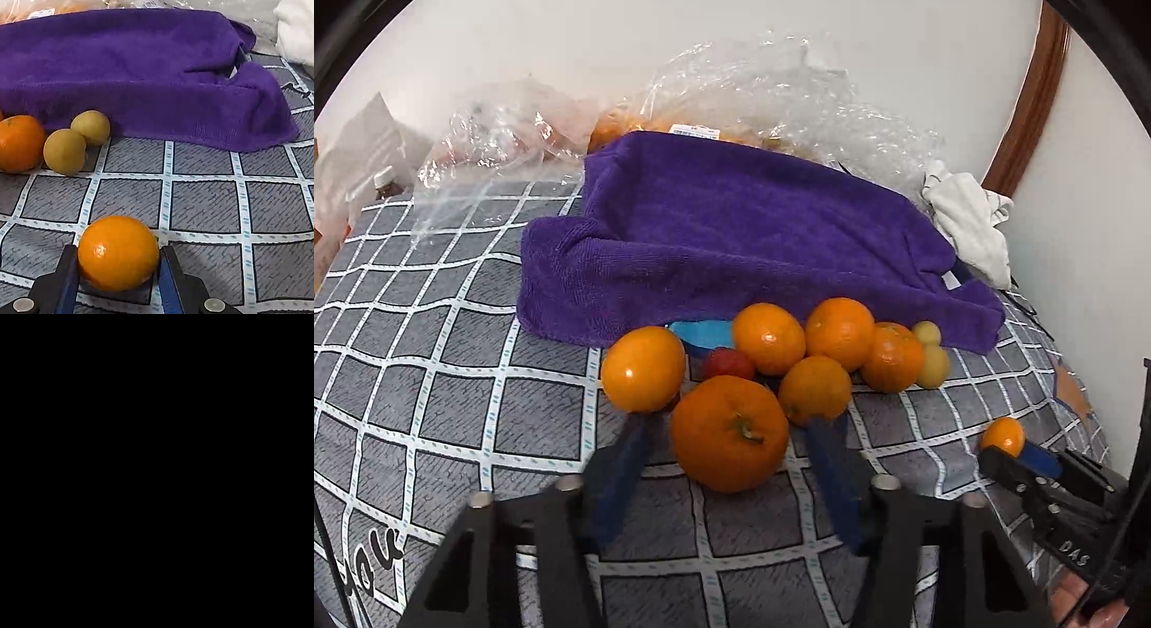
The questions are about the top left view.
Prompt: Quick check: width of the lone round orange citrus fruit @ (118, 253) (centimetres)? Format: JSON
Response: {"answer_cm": 3.3}

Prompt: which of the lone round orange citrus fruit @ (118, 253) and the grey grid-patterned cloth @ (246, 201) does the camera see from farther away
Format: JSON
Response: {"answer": "grey grid-patterned cloth"}

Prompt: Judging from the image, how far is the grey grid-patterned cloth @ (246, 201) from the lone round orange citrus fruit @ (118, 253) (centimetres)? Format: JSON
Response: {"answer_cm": 8.2}

